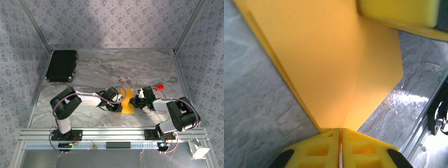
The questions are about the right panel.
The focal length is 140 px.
From the wrist cam's viewpoint, getting the tool on the paper at (329,63) means going up.
The paper at (329,63) has a depth from the camera of 77 mm.
